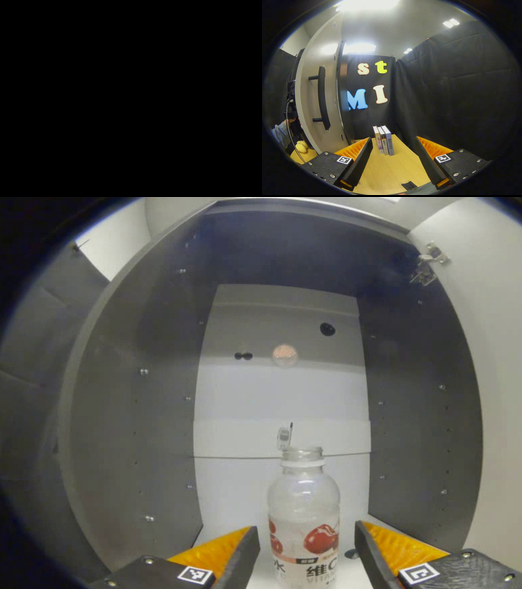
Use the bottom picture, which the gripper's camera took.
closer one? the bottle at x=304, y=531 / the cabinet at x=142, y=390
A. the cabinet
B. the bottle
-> B. the bottle
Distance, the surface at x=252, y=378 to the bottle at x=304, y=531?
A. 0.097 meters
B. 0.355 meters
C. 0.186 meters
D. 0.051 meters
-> B. 0.355 meters
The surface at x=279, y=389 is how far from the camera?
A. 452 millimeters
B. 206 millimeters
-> A. 452 millimeters
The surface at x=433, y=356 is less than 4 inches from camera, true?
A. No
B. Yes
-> A. No
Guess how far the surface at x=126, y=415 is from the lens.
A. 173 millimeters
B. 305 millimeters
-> A. 173 millimeters
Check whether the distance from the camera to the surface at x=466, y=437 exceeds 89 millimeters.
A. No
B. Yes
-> B. Yes
